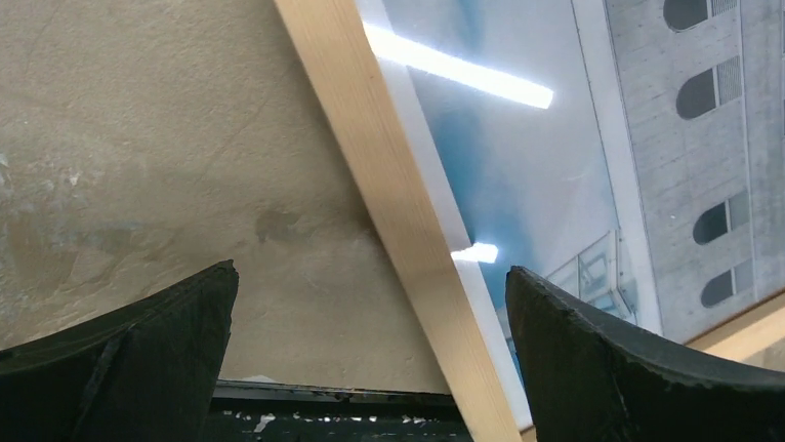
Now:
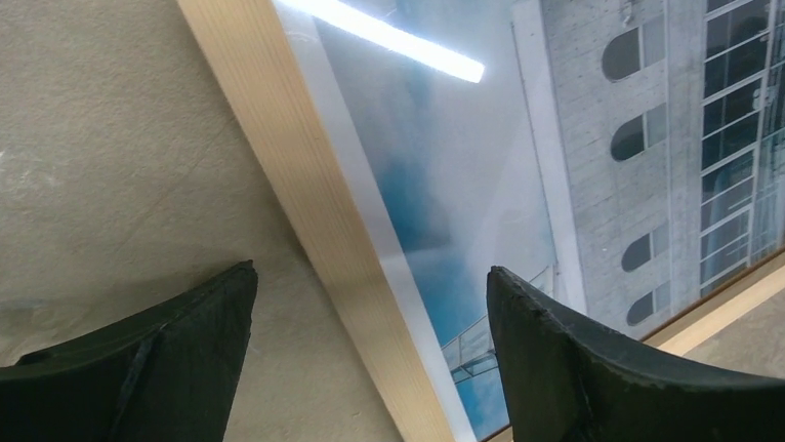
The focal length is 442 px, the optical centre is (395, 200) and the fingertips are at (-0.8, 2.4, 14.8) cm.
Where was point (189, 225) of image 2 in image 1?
[257, 160]
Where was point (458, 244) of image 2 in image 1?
[513, 201]
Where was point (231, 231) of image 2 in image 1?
[293, 168]
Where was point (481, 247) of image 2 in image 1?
[536, 206]
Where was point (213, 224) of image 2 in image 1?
[278, 160]
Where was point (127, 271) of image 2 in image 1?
[205, 201]
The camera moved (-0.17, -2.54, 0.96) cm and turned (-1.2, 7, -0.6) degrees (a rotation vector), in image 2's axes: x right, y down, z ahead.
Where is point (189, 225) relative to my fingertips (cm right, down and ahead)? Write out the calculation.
Match in image 1: (257, 160)
Lens distortion: small
With the camera's turn undone = (257, 160) rotated by (1.2, -7, 0.6) degrees = (195, 147)
Shift in y = 147 - 225 = -78 px
Pixels from centre = 147 - 200 = -53 px
Depth = (focal length × move down - pixels from centre × move ahead) / shift = (442 × (-2.54) - (-53) × 0.96) / (-78) = (-1122.68 - (-50.88)) / (-78) = -1071.8 / (-78) = 13.7 cm
Right of the camera = (x - centre x) × depth / focal length = (189 - 395) × 13.7 / 442 = -6.4 cm
Down from the camera = (y - centre y) × depth / focal length = (225 - 200) × 13.7 / 442 = 0.8 cm
Offset = (right, down, depth) - fingertips = (-6.4, 0.8, 13.7) - (-0.8, 2.4, 14.8) = (-5.6, -1.6, -1.1) cm
Is that point where the fingertips would close? no
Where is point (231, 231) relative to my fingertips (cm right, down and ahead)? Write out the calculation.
Match in image 1: (293, 168)
Lens distortion: small
With the camera's turn undone = (293, 168) rotated by (1.2, -7, 0.6) degrees = (234, 156)
Shift in y = 156 - 231 = -75 px
Pixels from centre = 156 - 200 = -44 px
Depth = (focal length × move down - pixels from centre × move ahead) / shift = (442 × (-2.54) - (-44) × 0.96) / (-75) = (-1122.68 - (-42.24)) / (-75) = -1080.44 / (-75) = 14.4 cm
Right of the camera = (x - centre x) × depth / focal length = (231 - 395) × 14.4 / 442 = -5.3 cm
Down from the camera = (y - centre y) × depth / focal length = (231 - 200) × 14.4 / 442 = 1.0 cm
Offset = (right, down, depth) - fingertips = (-5.3, 1.0, 14.4) - (-0.8, 2.4, 14.8) = (-4.5, -1.4, -0.4) cm
Is that point where the fingertips would close? maybe
